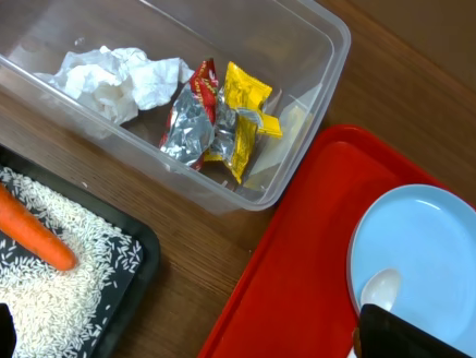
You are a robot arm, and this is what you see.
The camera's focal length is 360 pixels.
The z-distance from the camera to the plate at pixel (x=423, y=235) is 375 millimetres.
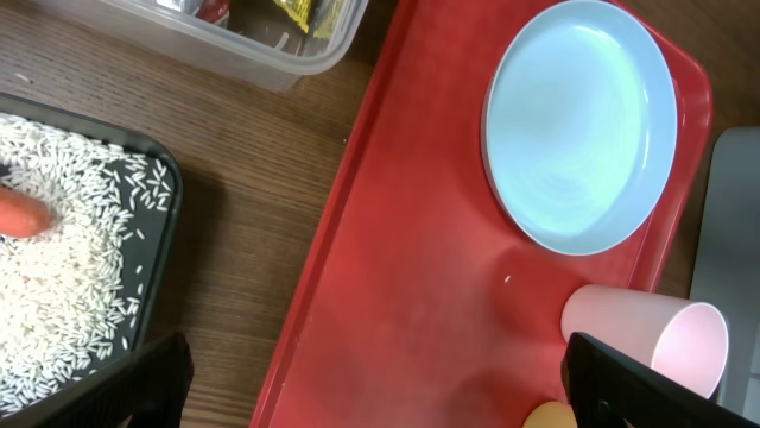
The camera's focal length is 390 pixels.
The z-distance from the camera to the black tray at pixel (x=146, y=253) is 211 millimetres.
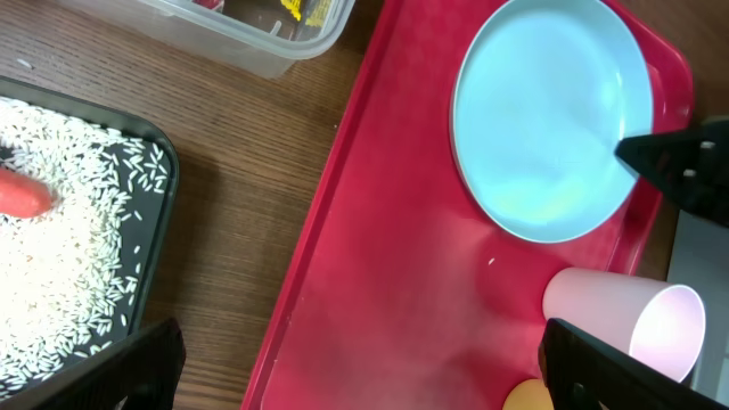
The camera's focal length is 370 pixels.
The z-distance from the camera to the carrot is 177 millimetres.
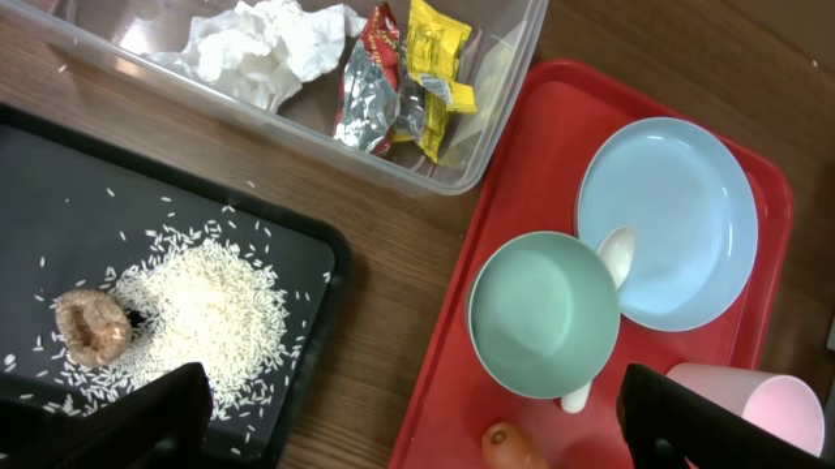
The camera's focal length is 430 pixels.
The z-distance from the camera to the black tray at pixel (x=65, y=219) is 281 millimetres.
